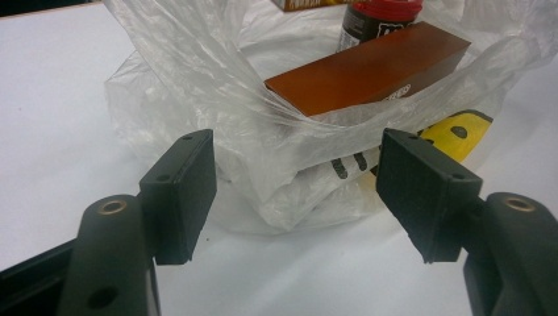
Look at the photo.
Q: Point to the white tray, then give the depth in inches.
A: not in the image
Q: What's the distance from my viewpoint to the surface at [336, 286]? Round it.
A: 6 in
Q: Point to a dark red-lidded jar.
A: [382, 20]
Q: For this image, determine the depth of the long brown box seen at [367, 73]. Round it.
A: 8 in
